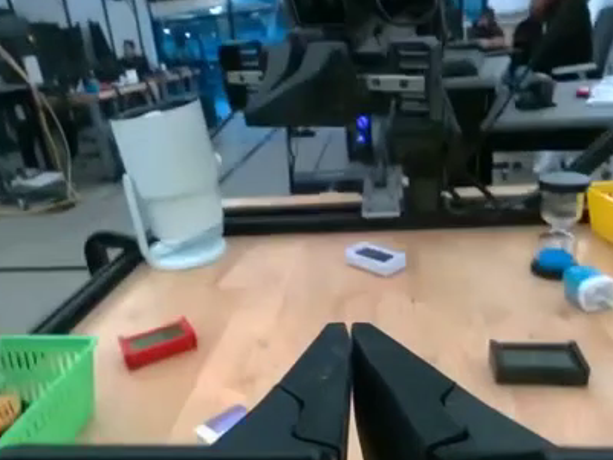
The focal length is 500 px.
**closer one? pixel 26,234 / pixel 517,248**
pixel 517,248

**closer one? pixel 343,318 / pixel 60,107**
pixel 343,318

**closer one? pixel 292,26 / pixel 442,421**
pixel 442,421

